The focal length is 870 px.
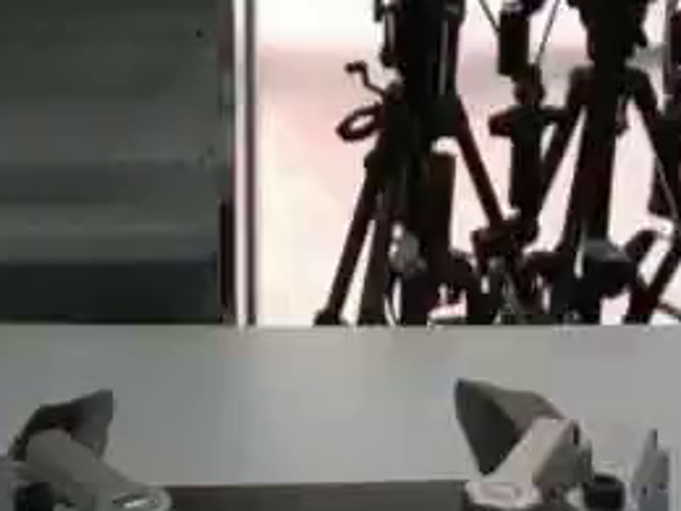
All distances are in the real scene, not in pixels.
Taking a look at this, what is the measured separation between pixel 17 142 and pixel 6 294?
24.3cm

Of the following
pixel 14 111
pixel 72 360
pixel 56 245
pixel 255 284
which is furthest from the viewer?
pixel 255 284

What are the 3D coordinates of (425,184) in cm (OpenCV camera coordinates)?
(9.9, -8.5, 104.9)

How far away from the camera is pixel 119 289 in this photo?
1365mm

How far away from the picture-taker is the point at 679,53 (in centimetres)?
125.8

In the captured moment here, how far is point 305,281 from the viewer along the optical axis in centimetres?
149.2

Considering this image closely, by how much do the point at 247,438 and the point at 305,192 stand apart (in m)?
1.051

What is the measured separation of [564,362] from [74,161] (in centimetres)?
100.3

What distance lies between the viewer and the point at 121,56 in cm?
130.0

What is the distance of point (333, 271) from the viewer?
1488 millimetres

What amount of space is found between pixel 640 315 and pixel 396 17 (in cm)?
56.1

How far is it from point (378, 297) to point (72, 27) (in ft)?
2.049

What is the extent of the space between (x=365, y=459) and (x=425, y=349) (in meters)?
0.138

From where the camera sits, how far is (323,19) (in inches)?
55.28

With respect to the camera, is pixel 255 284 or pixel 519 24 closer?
pixel 519 24

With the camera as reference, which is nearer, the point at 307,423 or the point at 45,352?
the point at 307,423

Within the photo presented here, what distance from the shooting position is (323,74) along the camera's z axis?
1.432 metres

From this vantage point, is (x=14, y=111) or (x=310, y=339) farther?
(x=14, y=111)

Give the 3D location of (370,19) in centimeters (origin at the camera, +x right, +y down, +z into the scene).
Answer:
(4.7, -38.9, 143.1)

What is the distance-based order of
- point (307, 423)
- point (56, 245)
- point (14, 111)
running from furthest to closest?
point (14, 111)
point (56, 245)
point (307, 423)

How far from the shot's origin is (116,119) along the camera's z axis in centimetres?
132.4

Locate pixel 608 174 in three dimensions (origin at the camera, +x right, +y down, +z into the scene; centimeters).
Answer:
(36.2, -11.1, 120.9)

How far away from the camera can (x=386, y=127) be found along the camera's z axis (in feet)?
3.873
